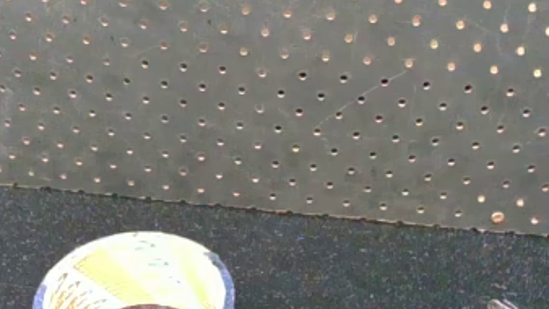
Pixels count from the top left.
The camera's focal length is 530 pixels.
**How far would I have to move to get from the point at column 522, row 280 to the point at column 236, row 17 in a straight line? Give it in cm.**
23.5

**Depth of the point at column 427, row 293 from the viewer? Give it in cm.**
31.5

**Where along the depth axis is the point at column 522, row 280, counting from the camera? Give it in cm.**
33.1

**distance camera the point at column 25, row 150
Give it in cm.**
38.4

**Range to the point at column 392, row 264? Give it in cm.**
33.5

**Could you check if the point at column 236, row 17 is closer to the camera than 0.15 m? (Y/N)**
N.

